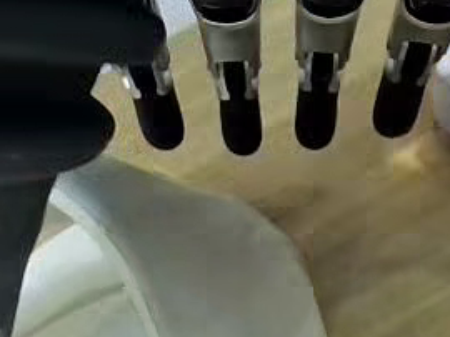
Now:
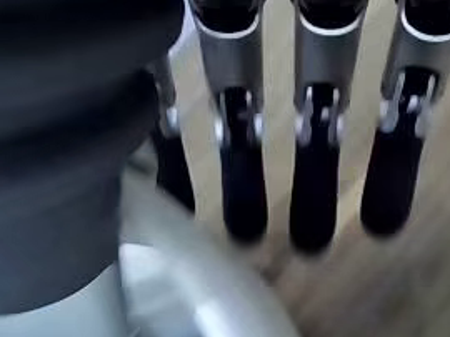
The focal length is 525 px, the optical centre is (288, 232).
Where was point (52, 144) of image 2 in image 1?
on the gripper
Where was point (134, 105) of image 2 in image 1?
on the gripper
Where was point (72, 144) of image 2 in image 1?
on the gripper
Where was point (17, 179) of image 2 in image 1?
on the gripper
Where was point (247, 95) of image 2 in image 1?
on the gripper
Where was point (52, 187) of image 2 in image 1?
on the gripper
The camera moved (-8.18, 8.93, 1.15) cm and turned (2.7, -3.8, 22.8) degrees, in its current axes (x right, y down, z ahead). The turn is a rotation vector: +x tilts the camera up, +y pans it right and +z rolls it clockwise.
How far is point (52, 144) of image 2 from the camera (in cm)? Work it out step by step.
Same point in image 1: it moves with the camera, so can't triangulate
Depth ≈ 6.3 cm
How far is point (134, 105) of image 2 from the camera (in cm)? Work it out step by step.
Same point in image 1: it moves with the camera, so can't triangulate
Depth ≈ 6.8 cm
